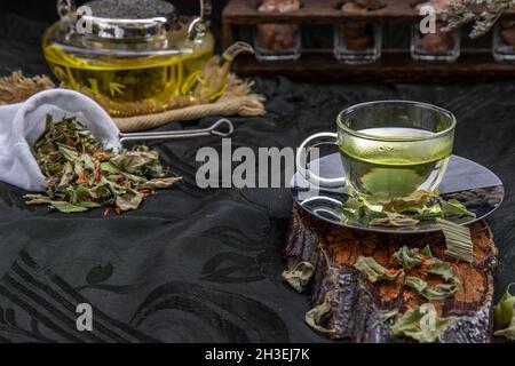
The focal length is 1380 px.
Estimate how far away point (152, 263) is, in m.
0.90
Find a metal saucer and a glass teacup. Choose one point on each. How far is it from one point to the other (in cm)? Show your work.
Metal saucer: pixel (451, 185), depth ≈ 91.3 cm
Glass teacup: pixel (388, 149), depth ≈ 86.8 cm
Offset in the image plane ≈ 5.1 cm
Depth offset = 91.3 - 86.8 = 4.5 cm
Total distance = sqrt(offset in the image plane^2 + depth offset^2) = sqrt(5.1^2 + 4.5^2) = 6.8 cm
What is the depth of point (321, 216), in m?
0.87
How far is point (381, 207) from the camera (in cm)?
88.9
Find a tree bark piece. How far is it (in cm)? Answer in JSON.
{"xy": [388, 296], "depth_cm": 81.7}
